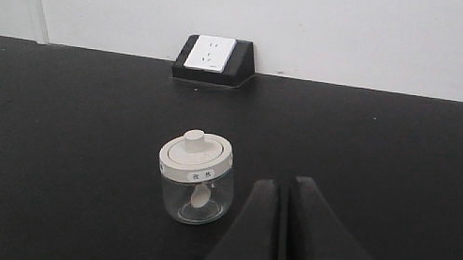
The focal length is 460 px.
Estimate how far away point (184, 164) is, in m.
0.493
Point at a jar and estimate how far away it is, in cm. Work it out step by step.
Pixel: (196, 159)
Endpoints: (194, 130), (198, 223)
Size in pixels = √((198 − 194)² + (223 − 130)²) = 93 px
True size ≈ 10.5 cm
Depth = focal length × true size ÷ size in pixels = 460 × 10.5 ÷ 93 = 51.9 cm
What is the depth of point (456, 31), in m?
0.797
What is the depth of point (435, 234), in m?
0.512
